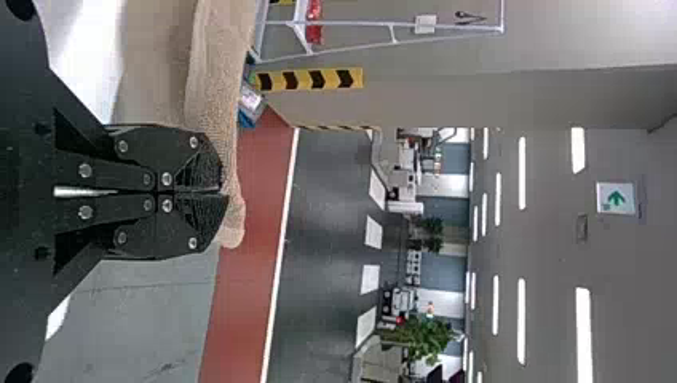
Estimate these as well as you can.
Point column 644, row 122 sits 2.27 m from the camera.
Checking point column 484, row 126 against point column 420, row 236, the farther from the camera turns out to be point column 420, row 236.
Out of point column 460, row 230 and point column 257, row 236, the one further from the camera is point column 460, row 230.
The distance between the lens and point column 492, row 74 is 1.96 m.
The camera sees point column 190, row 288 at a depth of 1.89 m.
